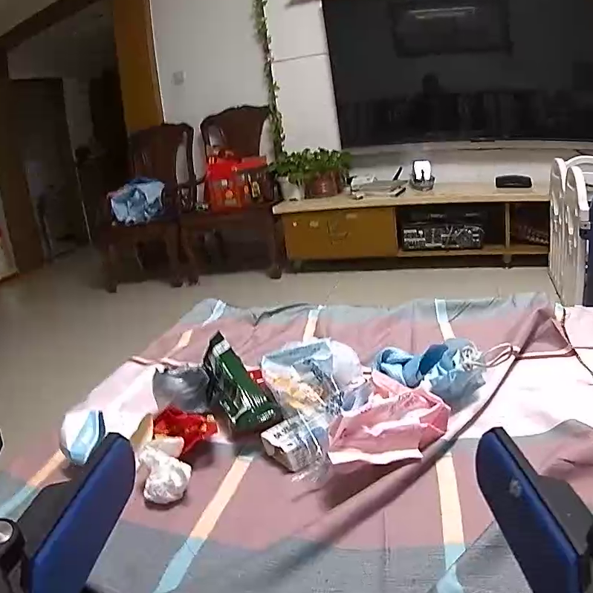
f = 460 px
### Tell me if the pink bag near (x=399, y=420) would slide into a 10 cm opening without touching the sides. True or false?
True.

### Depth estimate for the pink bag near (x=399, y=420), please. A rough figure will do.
37 cm.

